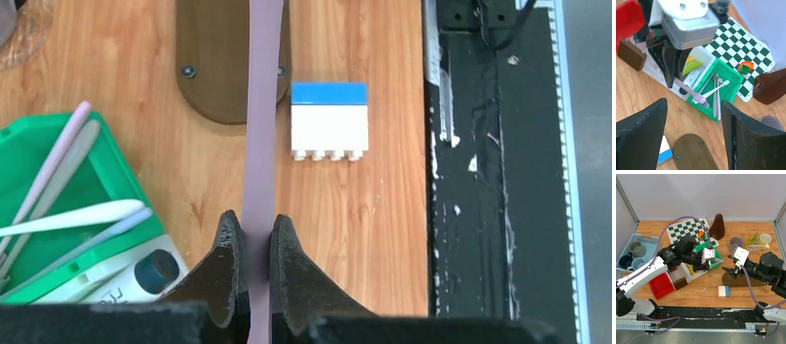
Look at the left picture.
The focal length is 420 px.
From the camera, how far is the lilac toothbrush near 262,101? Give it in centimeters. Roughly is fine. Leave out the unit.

10

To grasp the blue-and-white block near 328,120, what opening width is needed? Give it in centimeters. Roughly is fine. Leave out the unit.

6

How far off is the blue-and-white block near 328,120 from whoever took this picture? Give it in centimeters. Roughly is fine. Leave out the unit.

35

